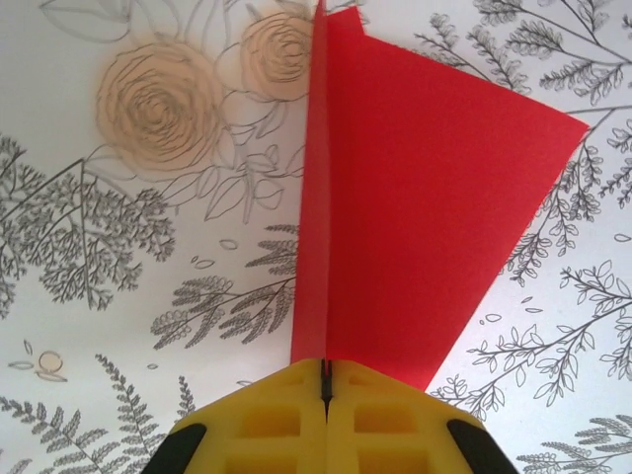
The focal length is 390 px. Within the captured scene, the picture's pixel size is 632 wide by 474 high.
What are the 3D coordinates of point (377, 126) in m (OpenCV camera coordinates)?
(0.018, -0.034, 0.120)

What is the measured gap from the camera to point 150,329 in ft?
0.416

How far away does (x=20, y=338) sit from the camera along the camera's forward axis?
12.6cm

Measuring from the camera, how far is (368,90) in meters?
0.118

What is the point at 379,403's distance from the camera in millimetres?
70

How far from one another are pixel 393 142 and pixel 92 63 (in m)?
0.095

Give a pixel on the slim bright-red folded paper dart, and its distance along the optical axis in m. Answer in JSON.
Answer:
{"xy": [415, 197], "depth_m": 0.123}

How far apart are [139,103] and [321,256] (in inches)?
2.89

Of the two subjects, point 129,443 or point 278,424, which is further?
point 129,443

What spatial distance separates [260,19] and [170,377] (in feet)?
0.390

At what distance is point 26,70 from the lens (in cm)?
11.6

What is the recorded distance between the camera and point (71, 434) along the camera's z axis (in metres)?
0.130

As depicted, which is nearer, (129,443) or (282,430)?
(282,430)

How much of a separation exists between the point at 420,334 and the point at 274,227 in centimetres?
6.0

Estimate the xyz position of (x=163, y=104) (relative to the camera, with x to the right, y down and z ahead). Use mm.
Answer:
(-48, -41, 118)

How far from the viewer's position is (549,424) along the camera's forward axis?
0.443 ft

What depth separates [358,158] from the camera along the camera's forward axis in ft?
0.395

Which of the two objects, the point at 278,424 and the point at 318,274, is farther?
the point at 318,274
